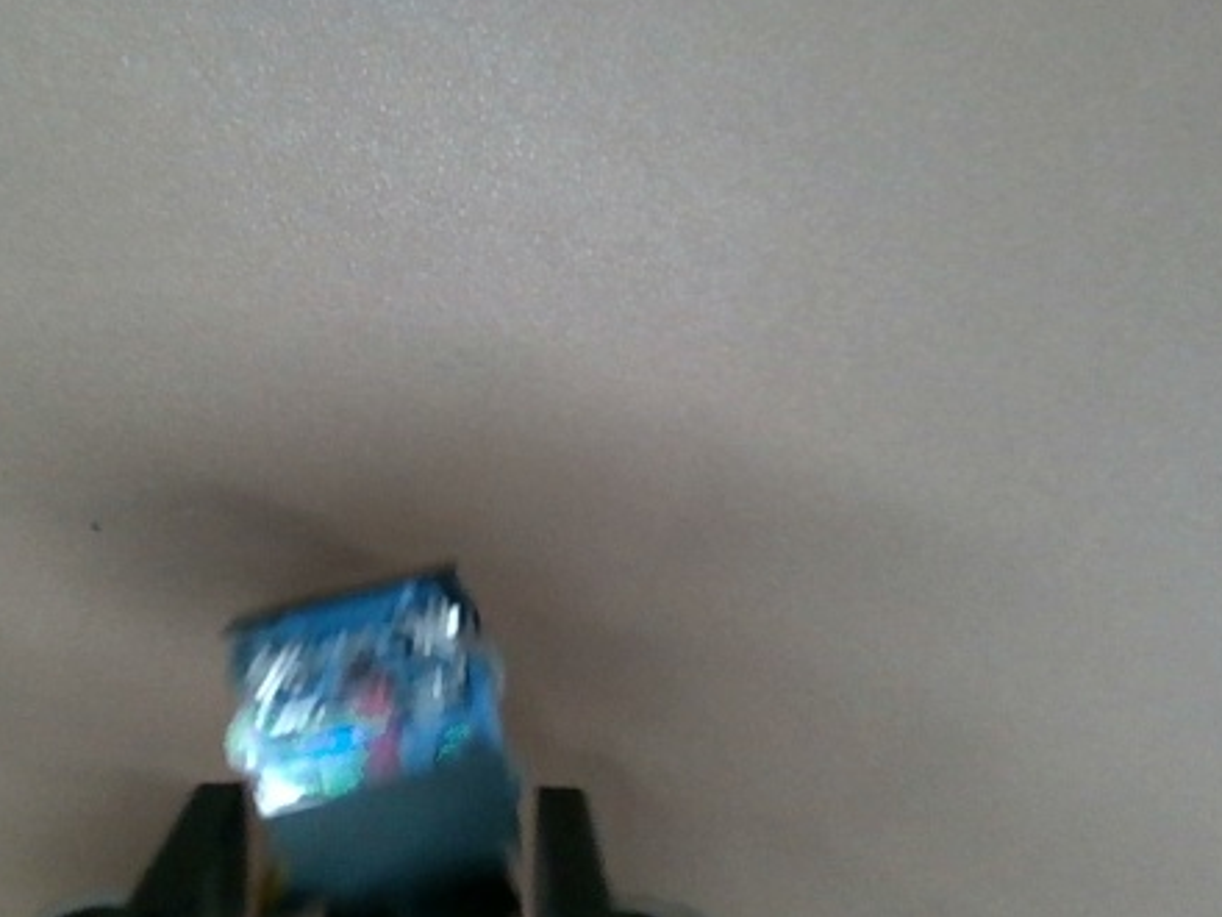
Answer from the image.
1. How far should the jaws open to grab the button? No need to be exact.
About 3 cm.
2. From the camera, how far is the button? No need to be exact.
About 14 cm.
